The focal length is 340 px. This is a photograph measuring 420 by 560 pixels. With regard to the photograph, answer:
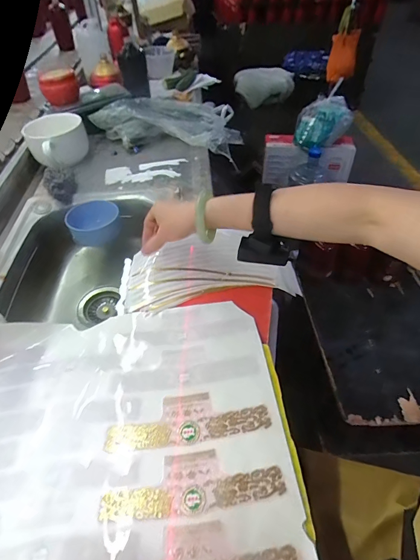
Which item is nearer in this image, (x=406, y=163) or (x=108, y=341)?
(x=108, y=341)

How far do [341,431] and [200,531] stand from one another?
80.1cm

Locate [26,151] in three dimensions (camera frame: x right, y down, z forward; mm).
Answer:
(-458, -320, 841)

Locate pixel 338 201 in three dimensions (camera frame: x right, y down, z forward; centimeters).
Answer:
(14.6, -8.9, 38.2)

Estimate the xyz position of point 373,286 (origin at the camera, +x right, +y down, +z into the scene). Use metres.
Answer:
(0.488, 0.019, 1.004)

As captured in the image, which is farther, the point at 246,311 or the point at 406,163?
the point at 406,163

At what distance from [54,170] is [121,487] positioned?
68.4 centimetres

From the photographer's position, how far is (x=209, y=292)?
0.535 m

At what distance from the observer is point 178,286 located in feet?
1.807

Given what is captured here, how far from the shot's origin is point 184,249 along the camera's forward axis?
23.94 inches

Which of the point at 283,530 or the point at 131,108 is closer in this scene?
the point at 283,530

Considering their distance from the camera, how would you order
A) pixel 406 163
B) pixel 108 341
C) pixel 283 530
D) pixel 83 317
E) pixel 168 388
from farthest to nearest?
pixel 406 163 > pixel 83 317 > pixel 108 341 > pixel 168 388 > pixel 283 530

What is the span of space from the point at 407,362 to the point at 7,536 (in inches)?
36.46

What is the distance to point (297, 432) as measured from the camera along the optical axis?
3.268 feet

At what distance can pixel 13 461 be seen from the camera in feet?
1.249

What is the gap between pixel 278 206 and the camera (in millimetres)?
414

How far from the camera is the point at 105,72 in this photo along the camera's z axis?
3.951 feet

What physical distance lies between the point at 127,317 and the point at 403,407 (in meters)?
0.704

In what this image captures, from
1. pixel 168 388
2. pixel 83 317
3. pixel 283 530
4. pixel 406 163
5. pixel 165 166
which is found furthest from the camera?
pixel 406 163

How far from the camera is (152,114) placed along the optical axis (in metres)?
0.924

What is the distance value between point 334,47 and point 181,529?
9.480ft

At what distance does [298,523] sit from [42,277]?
834 mm

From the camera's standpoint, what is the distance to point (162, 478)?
0.358m
